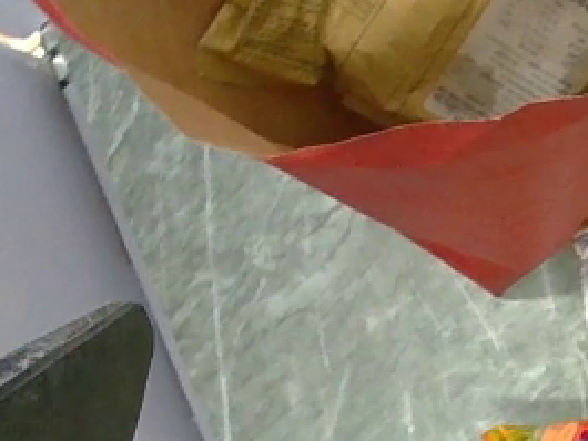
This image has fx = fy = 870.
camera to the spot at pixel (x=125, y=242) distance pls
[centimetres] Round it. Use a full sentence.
The spot at pixel (x=125, y=242) has a depth from the camera of 62 cm.

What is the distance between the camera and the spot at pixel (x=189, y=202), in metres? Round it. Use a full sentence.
The camera sees the spot at pixel (x=189, y=202) at a depth of 0.59 m.

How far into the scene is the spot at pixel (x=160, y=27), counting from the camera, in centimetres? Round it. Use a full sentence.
In camera coordinates, the spot at pixel (x=160, y=27) has a depth of 38 cm.

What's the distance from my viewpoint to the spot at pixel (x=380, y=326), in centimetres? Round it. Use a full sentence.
The distance between the lens and the spot at pixel (x=380, y=326) is 49 cm.

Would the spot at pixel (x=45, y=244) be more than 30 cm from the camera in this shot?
Yes

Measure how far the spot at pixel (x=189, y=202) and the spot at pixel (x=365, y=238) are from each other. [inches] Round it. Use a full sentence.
Taking depth into account, the spot at pixel (x=189, y=202) and the spot at pixel (x=365, y=238) are 5 in apart.

